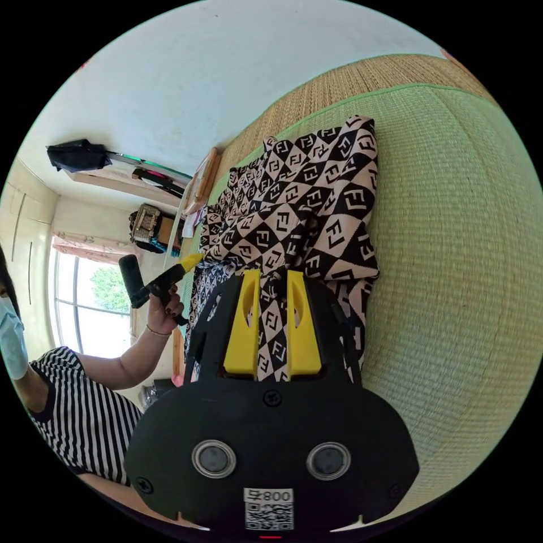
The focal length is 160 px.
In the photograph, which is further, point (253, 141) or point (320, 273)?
point (253, 141)

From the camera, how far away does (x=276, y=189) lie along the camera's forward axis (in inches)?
8.51

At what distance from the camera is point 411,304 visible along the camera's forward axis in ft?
0.317

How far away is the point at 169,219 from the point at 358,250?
2.408 meters

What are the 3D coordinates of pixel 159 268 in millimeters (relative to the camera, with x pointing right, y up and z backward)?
(-1943, 122, -2310)

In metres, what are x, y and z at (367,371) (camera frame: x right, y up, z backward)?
(0.083, -0.084, -0.111)

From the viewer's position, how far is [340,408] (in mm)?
40

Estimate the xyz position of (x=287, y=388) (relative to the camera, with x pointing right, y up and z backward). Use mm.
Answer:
(5, -39, -47)

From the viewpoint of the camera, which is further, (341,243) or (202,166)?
(202,166)

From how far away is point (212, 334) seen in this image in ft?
0.234

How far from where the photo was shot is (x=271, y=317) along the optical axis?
20.3 cm

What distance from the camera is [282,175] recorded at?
0.238 meters

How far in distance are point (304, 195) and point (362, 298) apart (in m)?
0.142

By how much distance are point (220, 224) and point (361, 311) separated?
0.373 m

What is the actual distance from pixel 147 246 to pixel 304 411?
8.560 feet

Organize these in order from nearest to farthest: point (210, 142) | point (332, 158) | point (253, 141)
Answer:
point (332, 158), point (253, 141), point (210, 142)

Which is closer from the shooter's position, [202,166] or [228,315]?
[228,315]

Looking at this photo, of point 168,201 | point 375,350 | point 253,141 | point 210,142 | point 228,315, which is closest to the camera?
point 228,315

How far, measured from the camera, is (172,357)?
8.397ft

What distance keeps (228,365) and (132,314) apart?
3.253 metres

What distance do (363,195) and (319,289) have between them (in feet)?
0.319

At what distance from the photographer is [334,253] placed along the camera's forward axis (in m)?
0.134

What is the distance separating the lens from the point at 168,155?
0.645 meters
